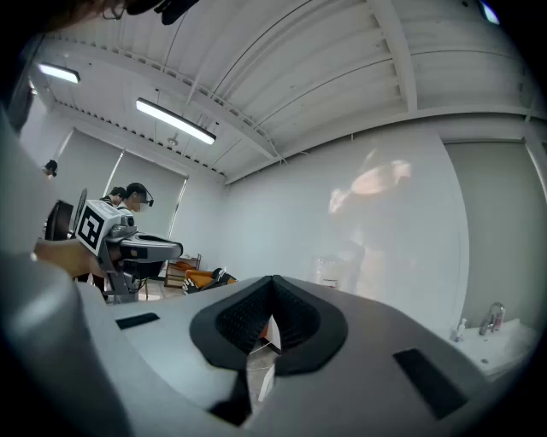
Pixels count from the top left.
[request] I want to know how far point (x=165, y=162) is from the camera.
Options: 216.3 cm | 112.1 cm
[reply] 216.3 cm
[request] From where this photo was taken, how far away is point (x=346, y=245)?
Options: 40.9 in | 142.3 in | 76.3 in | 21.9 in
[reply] 40.9 in
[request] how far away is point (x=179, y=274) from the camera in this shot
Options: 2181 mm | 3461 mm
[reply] 2181 mm
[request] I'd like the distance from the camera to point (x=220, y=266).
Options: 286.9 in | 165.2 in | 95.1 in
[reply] 95.1 in
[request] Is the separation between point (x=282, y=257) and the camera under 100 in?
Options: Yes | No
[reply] Yes
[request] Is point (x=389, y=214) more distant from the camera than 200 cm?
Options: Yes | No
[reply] No
